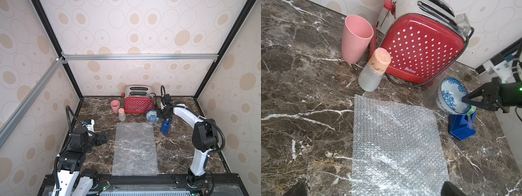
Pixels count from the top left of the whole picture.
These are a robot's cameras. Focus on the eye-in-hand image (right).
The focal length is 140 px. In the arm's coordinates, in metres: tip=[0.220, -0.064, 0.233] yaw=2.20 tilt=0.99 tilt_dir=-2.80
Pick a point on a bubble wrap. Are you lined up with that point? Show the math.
Bubble wrap: at (395, 159)
Going straight down, the gripper lands at: (330, 185)
Error right in the picture ~ 0.161 m
Error up in the picture ~ 0.060 m
Picture right, in the arm's axes = (cos(yaw), sin(yaw)) = (cos(2.20), sin(2.20)) = (-0.589, 0.808)
Picture up, in the arm's axes = (-sin(yaw), cos(yaw)) = (-0.808, -0.589)
Move = error right * picture right + error up * picture up = 0.161 * (-0.589, 0.808) + 0.060 * (-0.808, -0.589) = (-0.143, 0.095) m
Goal = tip + move = (0.220, -0.064) + (-0.143, 0.095) = (0.077, 0.031) m
Length of the move = sqrt((-0.143)**2 + 0.095**2) = 0.172 m
Lined up (within 0.02 m)? 0.172 >= 0.02, so no
